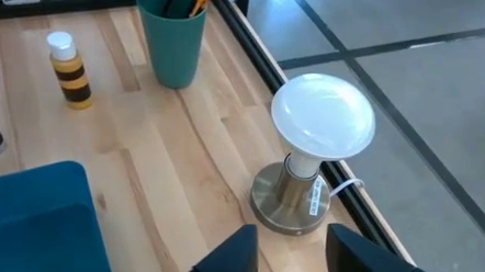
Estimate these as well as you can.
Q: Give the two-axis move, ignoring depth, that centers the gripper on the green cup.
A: 123 mm left, then 75 mm up
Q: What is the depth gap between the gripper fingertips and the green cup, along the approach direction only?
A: 375 mm
